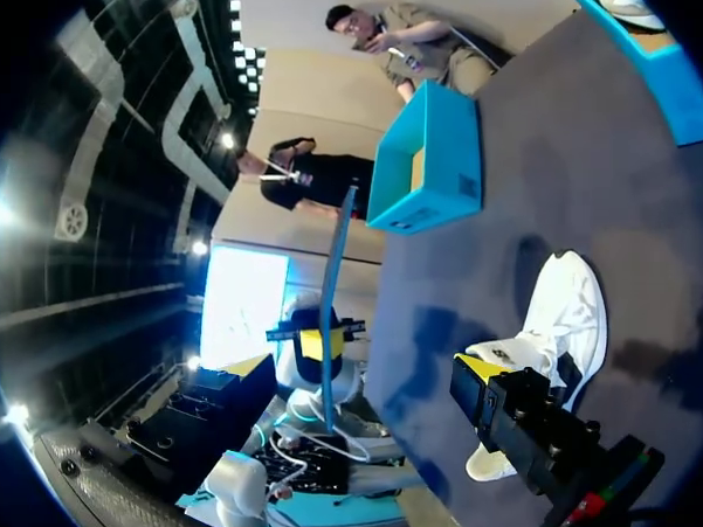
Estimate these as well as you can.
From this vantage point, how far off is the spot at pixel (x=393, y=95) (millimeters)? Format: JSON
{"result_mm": 1974}
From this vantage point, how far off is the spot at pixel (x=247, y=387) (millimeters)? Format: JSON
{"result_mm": 80}
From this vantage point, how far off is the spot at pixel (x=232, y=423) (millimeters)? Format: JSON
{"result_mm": 64}
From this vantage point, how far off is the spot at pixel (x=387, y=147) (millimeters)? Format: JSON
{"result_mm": 779}
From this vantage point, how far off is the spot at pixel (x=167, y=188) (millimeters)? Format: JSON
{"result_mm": 3443}
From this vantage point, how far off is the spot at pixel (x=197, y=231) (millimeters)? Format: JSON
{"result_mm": 4586}
